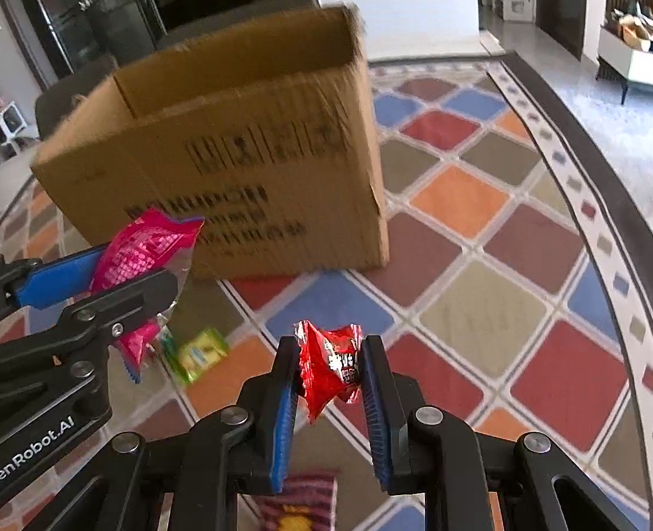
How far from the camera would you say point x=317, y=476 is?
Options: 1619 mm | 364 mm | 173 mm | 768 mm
173 mm
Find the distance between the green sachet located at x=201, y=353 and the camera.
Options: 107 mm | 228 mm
228 mm
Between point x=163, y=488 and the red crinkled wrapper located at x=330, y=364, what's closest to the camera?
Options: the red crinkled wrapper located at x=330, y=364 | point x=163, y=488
point x=163, y=488
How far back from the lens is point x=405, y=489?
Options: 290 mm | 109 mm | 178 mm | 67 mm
67 mm
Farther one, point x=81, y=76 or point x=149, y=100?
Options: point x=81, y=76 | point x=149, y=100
point x=81, y=76
